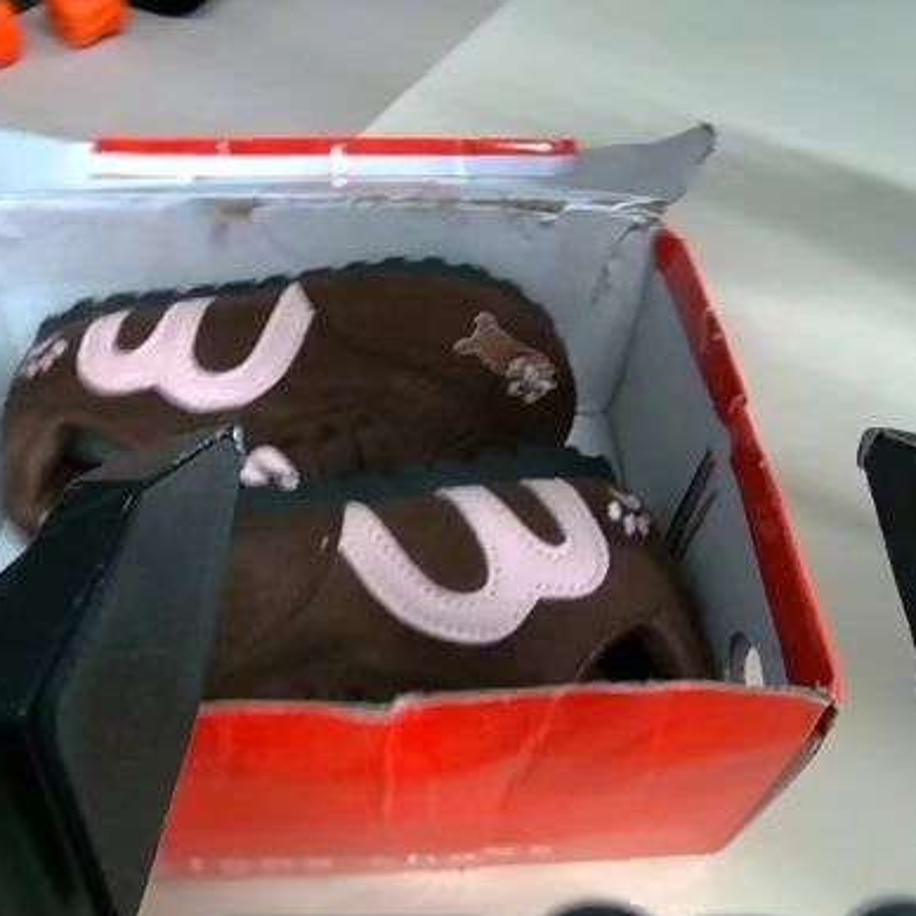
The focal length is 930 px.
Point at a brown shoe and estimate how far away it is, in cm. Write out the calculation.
Location: (362, 367)
Edge pixels: (4, 423), (557, 338)
Apparent size = sqrt((557 - 4)**2 + (423 - 338)**2) = 559 px
Real size ~ 14.9 cm
Distance = focal length * real size / apparent size = 930 * 14.9 / 559 = 24.8 cm
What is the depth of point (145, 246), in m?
0.26
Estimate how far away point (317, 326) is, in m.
0.25
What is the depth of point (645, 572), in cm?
21.7
